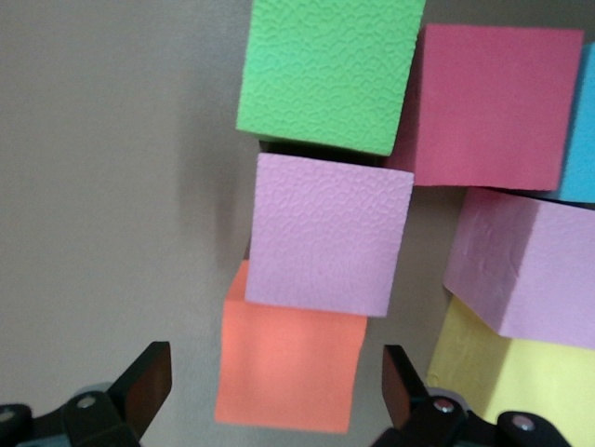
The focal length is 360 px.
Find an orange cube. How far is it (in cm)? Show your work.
Location: (289, 373)
Endpoints: (222, 340), (358, 353)
Size in pixels = √((358 - 222)² + (353 - 340)²) = 137 px
Actual size ≈ 5.8 cm
Distance = focal length × actual size / size in pixels = 360 × 5.8 / 137 = 15.2 cm
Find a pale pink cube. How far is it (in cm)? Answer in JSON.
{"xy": [325, 233], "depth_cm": 14.0}
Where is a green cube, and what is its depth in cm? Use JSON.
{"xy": [325, 69], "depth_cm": 13.0}
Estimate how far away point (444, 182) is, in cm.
14.0
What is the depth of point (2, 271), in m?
0.203
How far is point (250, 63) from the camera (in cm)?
12.9
